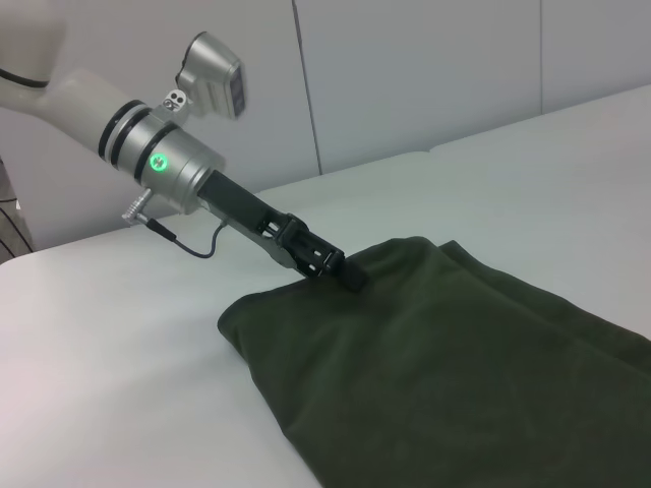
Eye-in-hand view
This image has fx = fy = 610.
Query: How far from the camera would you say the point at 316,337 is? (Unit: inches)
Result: About 19.2 in.
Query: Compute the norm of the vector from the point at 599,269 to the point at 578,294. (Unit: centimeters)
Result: Estimated: 4.4 cm.
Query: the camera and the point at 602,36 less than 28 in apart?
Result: nope
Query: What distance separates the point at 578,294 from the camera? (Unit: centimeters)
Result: It's roughly 49.2 cm from the lens.
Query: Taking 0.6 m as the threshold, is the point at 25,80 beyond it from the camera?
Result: nope
